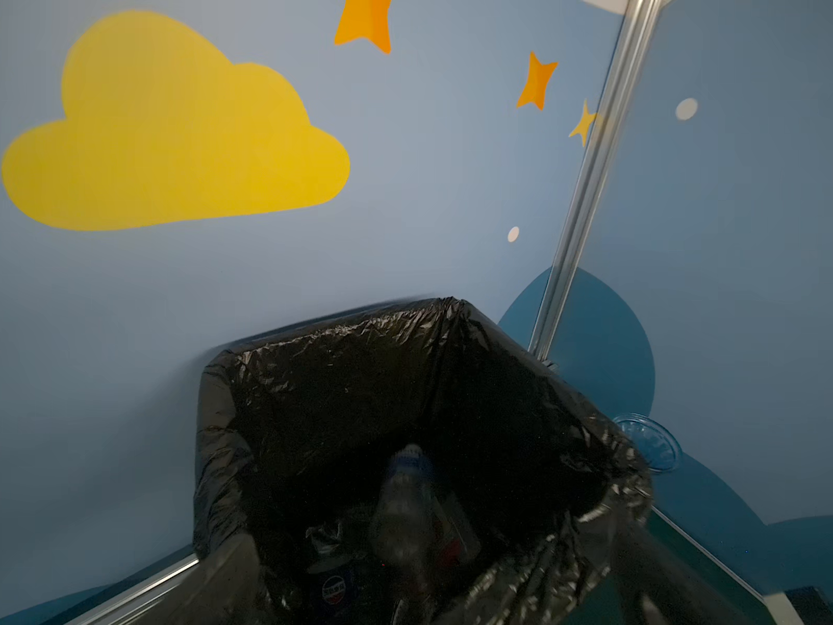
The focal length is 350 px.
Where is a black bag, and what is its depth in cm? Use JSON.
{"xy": [322, 396], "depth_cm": 38.8}
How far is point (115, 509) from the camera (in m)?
0.39
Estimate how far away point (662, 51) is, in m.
0.48
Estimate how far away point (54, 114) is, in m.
0.22
